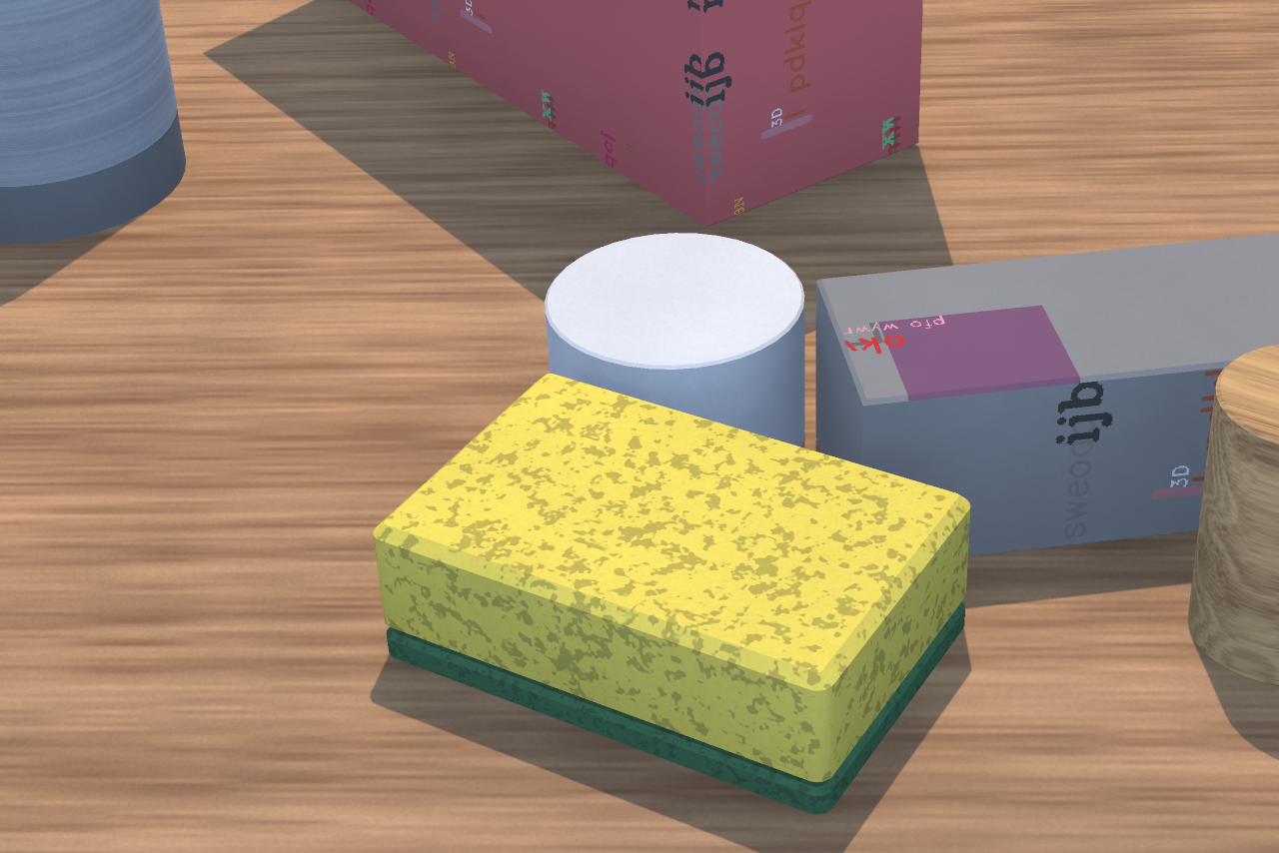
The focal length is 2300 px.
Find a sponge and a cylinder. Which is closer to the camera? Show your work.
Sponge: at (678, 586), depth ≈ 37.1 cm
Cylinder: at (685, 329), depth ≈ 43.0 cm
Depths: 37.1 < 43.0
Closer: sponge
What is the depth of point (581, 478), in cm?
39.7
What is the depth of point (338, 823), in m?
0.371
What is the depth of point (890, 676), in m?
0.375
